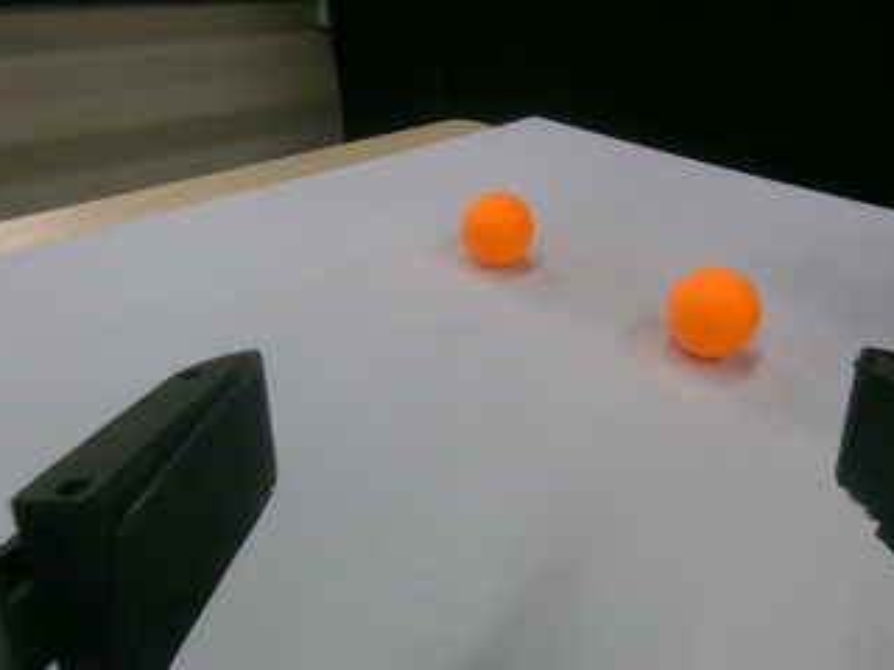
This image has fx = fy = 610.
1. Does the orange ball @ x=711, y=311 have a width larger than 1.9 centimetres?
Yes.
